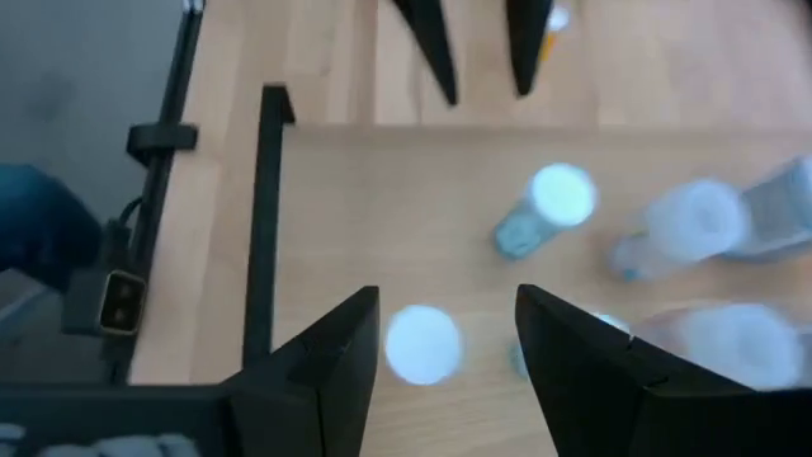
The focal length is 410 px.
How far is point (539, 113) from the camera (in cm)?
42.4
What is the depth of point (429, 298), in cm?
20.6
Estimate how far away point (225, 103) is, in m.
0.39
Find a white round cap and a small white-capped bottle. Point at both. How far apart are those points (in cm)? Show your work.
White round cap: at (424, 338), depth: about 14.0 cm
Small white-capped bottle: at (556, 205), depth: about 16.5 cm
Offset in the image plane: about 7.1 cm
Depth offset = 16.5 - 14.0 = 2.5 cm
Straight-line distance = sqrt(offset in the image plane^2 + depth offset^2) = sqrt(7.1^2 + 2.5^2) = 7.5 cm
